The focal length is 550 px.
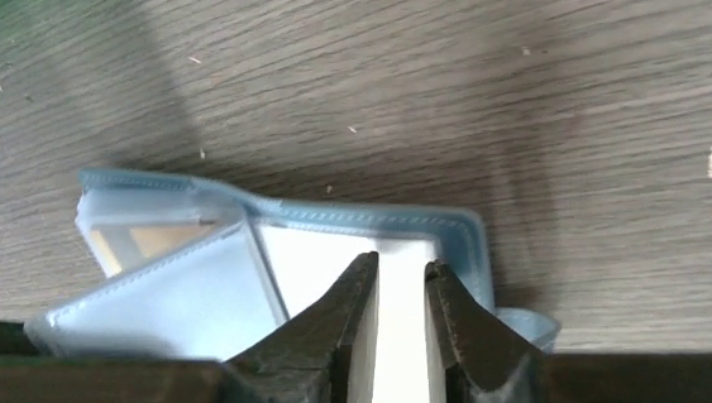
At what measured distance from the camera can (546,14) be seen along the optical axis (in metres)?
0.13

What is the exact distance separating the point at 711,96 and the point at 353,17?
0.304ft

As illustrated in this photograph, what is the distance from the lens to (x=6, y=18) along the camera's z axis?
0.21 metres

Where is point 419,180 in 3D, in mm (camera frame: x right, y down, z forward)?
(19, -6, 163)

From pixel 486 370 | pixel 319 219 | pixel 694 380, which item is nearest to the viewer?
pixel 694 380

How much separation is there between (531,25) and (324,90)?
63 millimetres

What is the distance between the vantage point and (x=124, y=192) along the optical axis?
196 millimetres

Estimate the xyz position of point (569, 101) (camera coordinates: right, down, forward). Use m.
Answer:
(0.055, -0.025, 0.135)

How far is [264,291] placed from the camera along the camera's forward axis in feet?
0.56

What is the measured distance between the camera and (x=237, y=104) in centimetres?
18.0

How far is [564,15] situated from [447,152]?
4.8 centimetres

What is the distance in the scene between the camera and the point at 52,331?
0.511 feet

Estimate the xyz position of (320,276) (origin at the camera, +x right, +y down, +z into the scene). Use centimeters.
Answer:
(-1.0, 2.2, 16.3)

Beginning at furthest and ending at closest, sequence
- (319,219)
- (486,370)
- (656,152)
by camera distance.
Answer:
(319,219), (656,152), (486,370)

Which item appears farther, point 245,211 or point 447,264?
point 245,211

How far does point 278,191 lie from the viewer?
0.19m

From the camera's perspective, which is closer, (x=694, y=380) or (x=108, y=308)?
(x=694, y=380)

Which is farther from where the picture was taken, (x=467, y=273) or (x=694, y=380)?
(x=467, y=273)

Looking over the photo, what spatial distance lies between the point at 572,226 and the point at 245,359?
10.3 centimetres

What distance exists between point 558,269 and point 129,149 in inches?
6.22

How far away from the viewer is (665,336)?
0.493 ft

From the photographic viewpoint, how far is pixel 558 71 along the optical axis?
0.13m

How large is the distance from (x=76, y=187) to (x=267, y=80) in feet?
0.36
